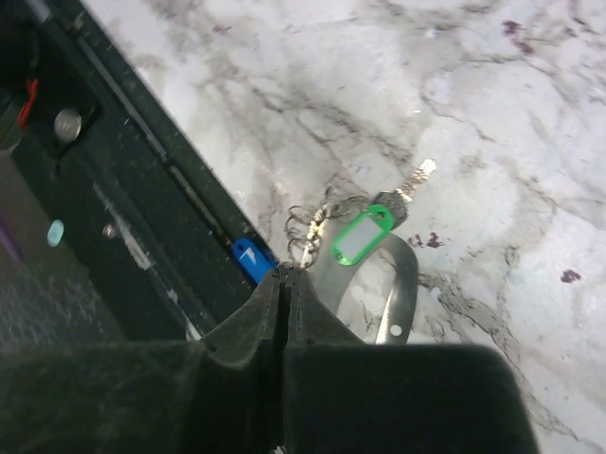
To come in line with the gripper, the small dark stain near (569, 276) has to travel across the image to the left.
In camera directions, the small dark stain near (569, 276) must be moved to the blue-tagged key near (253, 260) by 196 millimetres left, 4 millimetres up and 70 millimetres forward.
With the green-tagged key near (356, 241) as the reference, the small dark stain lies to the right in the picture.
